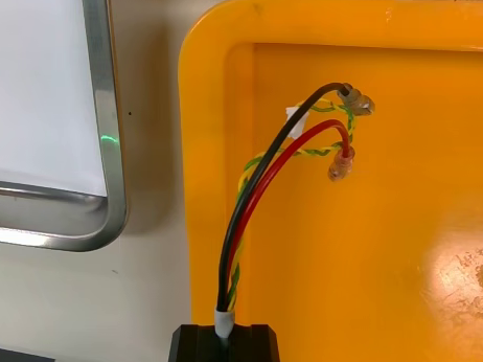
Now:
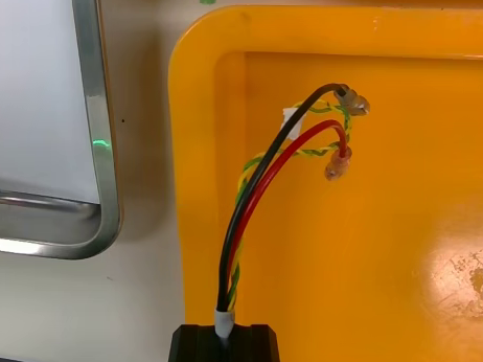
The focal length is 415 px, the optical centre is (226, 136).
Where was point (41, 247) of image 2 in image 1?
[46, 238]
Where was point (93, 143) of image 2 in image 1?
[101, 138]
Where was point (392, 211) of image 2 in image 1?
[399, 207]
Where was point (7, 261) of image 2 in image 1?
[13, 253]
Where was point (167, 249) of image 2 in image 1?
[173, 243]
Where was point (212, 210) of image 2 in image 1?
[220, 202]
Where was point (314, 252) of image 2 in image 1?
[319, 247]
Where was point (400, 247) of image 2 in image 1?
[406, 242]
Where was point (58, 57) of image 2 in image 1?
[65, 49]
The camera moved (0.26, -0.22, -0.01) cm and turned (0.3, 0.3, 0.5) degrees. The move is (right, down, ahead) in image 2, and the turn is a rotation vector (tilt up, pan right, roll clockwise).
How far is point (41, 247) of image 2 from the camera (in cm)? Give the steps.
In image 1: (46, 238)
Lens distortion: small
Corrected for the turn = (46, 238) rotated by (-0.3, -0.3, -0.5) degrees = (44, 242)
Shift in y = 242 − 247 = -5 px, too small to triangulate
Depth by eye ≈ 23.2 cm
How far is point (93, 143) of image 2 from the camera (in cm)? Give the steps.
In image 1: (101, 138)
Lens distortion: small
Corrected for the turn = (101, 138) rotated by (-0.3, -0.3, -0.5) degrees = (99, 141)
Shift in x = 99 − 93 = 6 px, too small to triangulate
Depth by eye ≈ 20.1 cm
